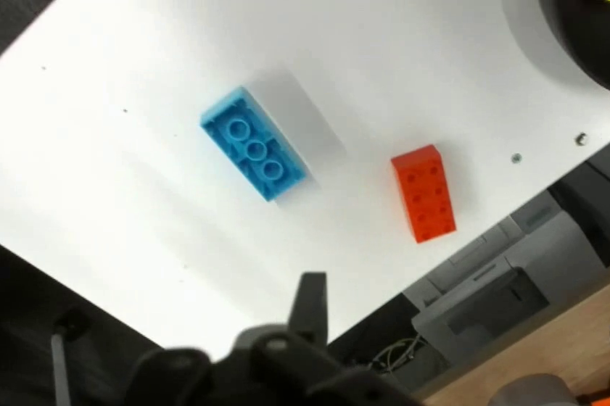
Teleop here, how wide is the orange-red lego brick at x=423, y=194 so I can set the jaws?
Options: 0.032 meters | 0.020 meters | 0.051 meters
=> 0.032 meters
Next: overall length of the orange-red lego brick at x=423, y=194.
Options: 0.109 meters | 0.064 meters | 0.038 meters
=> 0.064 meters
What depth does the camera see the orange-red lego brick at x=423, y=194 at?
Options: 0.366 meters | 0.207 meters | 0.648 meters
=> 0.366 meters
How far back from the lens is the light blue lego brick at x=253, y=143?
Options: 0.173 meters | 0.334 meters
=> 0.334 meters
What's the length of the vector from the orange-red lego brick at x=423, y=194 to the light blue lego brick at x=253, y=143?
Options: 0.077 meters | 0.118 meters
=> 0.118 meters
